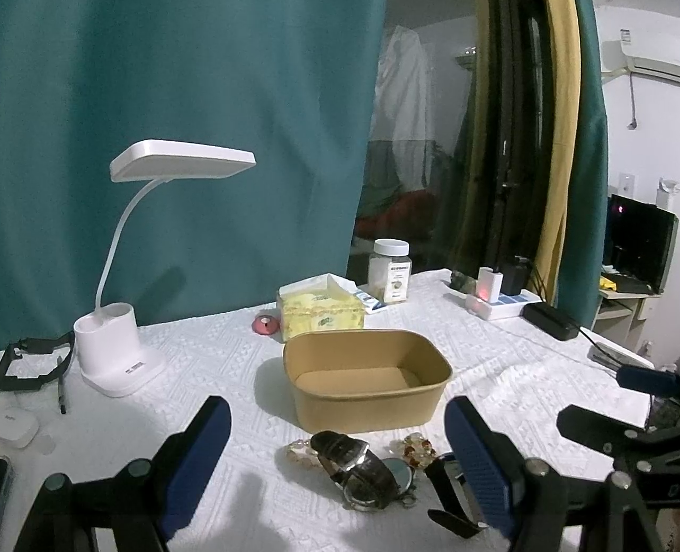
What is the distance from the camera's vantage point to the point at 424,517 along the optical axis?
0.639 ft

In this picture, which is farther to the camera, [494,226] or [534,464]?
[494,226]

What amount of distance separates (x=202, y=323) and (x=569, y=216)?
1.238m

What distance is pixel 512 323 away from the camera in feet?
1.797

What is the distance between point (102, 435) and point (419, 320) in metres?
0.495

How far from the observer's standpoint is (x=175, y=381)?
0.335 m

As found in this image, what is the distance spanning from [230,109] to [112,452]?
0.436 metres

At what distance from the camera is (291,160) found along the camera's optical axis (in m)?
0.469

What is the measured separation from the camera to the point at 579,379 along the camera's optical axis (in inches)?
14.59

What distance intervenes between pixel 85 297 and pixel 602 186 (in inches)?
57.11

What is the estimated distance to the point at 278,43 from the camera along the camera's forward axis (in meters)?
0.384

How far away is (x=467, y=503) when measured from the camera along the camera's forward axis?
0.187m

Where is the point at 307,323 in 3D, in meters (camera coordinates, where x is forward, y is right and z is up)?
(0.444, -0.045, -0.065)

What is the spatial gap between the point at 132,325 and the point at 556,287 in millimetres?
1282

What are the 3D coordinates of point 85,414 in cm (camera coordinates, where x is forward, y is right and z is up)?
(24.6, -27.7, -14.0)

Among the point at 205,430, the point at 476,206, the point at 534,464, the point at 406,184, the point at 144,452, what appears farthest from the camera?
the point at 406,184

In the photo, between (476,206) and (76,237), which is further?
(476,206)

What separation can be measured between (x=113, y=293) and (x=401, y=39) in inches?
65.16

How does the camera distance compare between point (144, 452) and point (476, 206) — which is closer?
point (144, 452)

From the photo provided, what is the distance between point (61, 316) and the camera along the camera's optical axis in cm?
36.4

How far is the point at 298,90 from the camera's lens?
428 mm

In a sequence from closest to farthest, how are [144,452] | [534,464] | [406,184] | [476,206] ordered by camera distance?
[534,464], [144,452], [476,206], [406,184]

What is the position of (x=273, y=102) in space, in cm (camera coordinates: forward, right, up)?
(41.8, -9.4, 25.5)
